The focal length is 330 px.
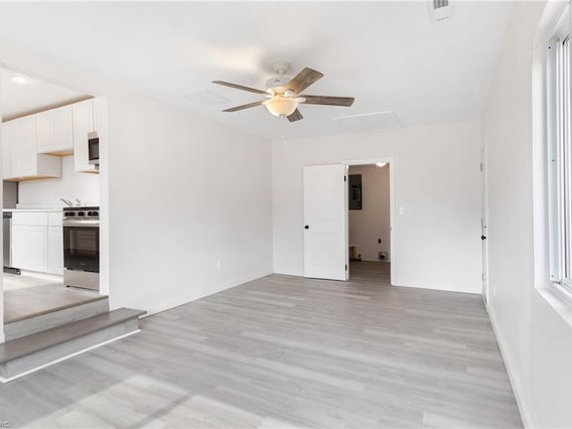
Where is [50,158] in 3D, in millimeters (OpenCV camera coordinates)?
(-3362, -801, 4817)

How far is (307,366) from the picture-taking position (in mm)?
2570

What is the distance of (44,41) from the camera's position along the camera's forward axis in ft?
8.80

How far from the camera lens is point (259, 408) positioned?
2037 mm

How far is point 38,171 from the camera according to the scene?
184 inches

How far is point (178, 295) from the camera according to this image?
425 centimetres

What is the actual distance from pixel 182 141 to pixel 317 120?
1.91 metres

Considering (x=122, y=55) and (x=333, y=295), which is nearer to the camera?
(x=122, y=55)

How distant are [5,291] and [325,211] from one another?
14.6 ft

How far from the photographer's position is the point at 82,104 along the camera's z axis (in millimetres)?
3831

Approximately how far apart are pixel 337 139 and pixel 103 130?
12.0 ft

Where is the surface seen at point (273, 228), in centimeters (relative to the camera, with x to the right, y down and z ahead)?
(-23, 26, 634)

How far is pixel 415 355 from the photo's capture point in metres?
2.69

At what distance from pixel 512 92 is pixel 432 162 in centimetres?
295

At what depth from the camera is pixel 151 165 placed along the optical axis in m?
3.89

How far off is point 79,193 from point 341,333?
13.6ft

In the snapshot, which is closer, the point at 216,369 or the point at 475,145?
the point at 216,369

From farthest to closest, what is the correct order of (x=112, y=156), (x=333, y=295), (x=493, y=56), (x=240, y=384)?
1. (x=333, y=295)
2. (x=112, y=156)
3. (x=493, y=56)
4. (x=240, y=384)

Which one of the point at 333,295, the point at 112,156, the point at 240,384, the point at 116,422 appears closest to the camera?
the point at 116,422

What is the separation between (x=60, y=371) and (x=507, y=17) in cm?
411

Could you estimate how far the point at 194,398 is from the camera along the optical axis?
2161mm

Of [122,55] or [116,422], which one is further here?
[122,55]

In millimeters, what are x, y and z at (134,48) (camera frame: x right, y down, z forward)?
(-1240, -1360, 2739)
